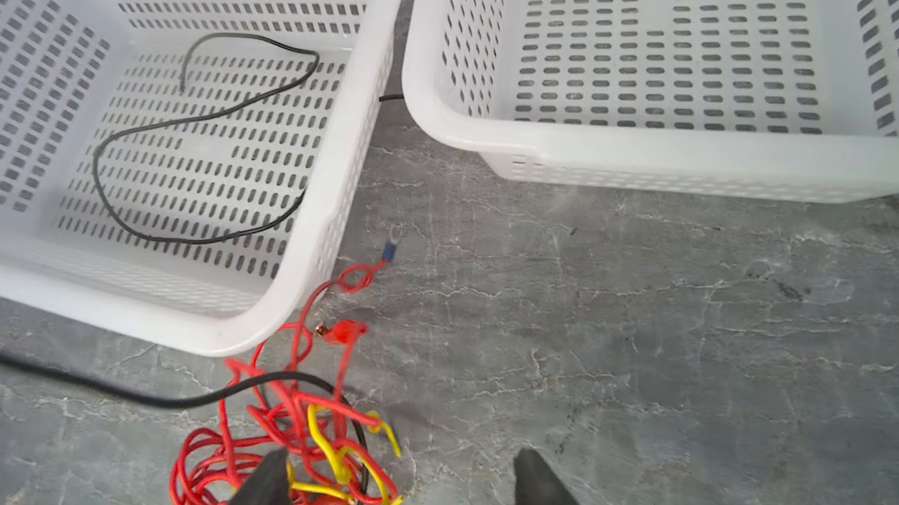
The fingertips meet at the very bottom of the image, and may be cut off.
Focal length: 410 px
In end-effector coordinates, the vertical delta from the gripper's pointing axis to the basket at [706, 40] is 75 millimeters up.
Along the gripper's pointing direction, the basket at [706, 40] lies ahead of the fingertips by 224 millimeters.
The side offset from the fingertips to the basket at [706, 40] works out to 199 millimeters to the right.
